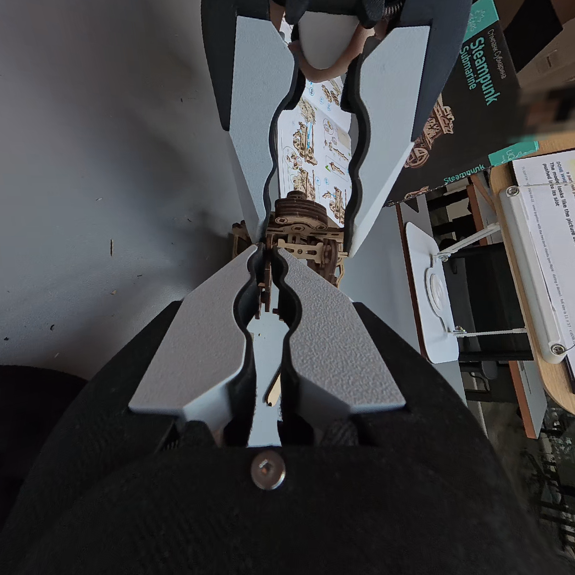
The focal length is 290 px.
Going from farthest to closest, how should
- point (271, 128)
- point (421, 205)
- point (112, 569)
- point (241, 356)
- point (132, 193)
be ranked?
point (421, 205) > point (132, 193) > point (271, 128) > point (241, 356) > point (112, 569)

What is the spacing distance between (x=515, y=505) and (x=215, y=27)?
161mm

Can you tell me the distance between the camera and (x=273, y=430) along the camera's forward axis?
19.9 centimetres

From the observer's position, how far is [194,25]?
0.206 meters

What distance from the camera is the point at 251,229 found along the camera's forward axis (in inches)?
5.95

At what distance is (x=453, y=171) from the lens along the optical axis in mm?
342

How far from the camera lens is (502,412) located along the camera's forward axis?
430.0 cm

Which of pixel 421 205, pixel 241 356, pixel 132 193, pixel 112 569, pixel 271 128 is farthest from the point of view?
pixel 421 205

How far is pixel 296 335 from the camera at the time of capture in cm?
8.4

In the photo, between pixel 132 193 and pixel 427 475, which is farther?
pixel 132 193

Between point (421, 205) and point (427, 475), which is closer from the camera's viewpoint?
point (427, 475)

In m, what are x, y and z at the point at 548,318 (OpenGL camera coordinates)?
(0.284, -0.031, -0.332)

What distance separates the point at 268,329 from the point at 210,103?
0.175m

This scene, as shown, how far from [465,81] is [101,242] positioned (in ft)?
1.383

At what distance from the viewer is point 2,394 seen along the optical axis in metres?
0.092

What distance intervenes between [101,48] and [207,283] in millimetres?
164

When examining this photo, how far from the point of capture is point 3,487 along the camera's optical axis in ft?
0.295

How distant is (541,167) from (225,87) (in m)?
0.431

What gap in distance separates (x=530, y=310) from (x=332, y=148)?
30.1 centimetres

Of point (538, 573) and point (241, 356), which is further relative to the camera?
point (241, 356)

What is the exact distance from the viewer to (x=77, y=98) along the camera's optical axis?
13.8 cm

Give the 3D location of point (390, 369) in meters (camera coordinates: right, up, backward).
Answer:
(0.026, -0.020, -0.076)

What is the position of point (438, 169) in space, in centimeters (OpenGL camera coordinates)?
(18.3, 14.6, -35.3)
